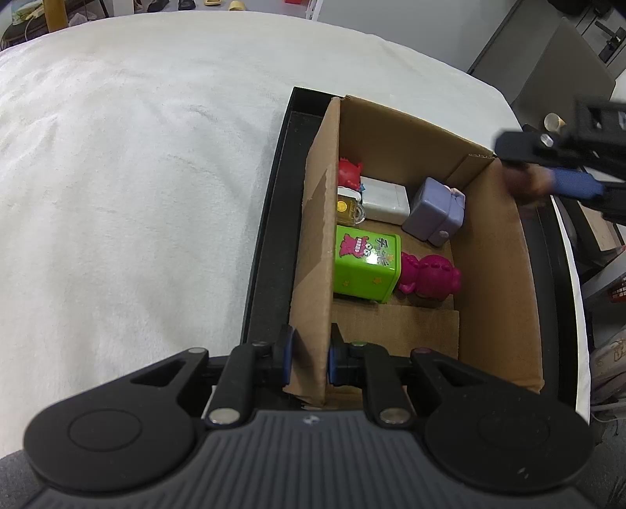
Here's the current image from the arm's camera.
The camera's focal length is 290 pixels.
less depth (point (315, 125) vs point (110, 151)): point (110, 151)
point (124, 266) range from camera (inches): 7.1
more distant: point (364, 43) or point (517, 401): point (364, 43)
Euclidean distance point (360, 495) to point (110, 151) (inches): 11.8
